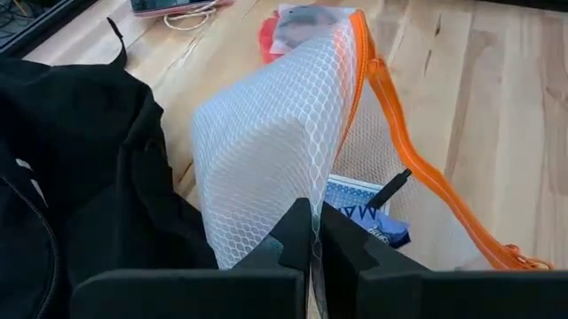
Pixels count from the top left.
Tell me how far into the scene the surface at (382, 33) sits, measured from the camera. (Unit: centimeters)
39.5
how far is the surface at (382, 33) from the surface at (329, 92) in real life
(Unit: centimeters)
33.4
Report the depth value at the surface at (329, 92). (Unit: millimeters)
119
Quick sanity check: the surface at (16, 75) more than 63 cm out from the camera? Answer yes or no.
no
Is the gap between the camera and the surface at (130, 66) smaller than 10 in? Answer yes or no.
no
